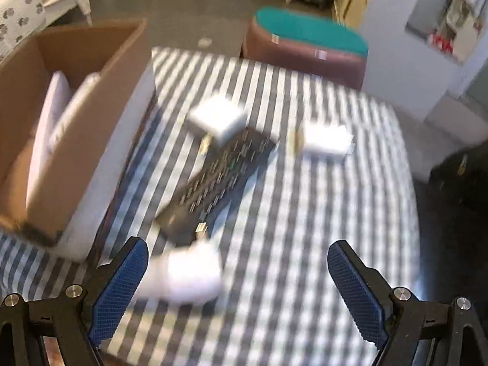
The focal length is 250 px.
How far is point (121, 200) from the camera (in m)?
0.227
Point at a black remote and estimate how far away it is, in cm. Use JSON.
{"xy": [197, 202], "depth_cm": 21.6}
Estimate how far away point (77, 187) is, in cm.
14.7
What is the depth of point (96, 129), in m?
0.162
